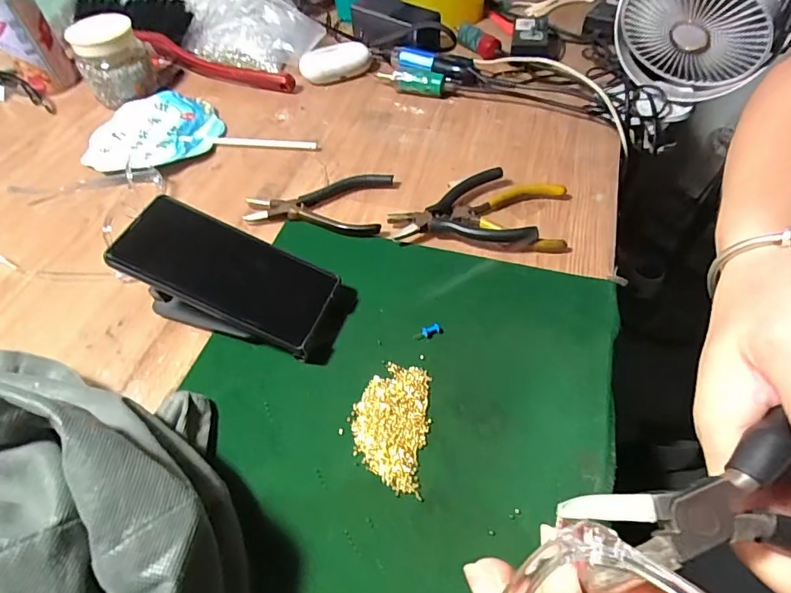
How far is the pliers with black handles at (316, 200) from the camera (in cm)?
47.2
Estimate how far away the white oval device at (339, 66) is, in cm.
61.6
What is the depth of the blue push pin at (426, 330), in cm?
37.4
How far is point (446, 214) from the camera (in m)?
0.429
